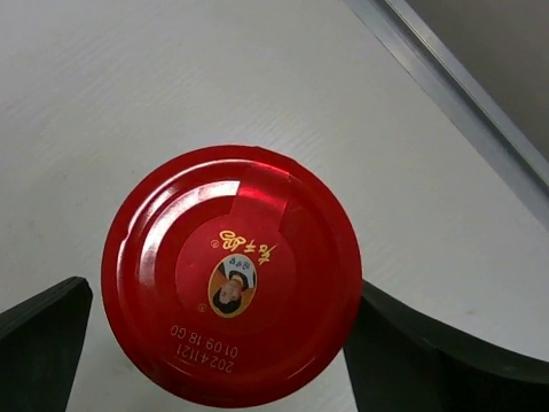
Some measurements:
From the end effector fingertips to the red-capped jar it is 4 cm.
